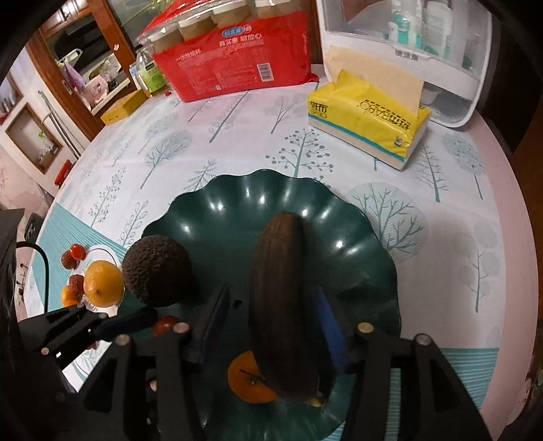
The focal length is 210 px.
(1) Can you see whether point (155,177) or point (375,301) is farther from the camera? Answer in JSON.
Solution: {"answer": "point (155,177)"}
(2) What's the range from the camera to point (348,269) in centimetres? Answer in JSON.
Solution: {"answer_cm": 14}
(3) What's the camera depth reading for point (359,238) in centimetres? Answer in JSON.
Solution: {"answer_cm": 14}
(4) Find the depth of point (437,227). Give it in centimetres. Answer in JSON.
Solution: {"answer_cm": 16}
